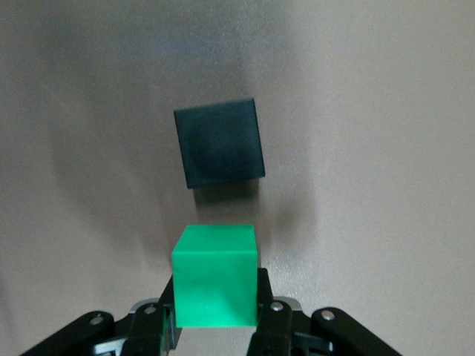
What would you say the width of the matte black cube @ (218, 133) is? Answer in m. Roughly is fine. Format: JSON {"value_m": 0.04}
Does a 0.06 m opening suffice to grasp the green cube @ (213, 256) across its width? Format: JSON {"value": true}
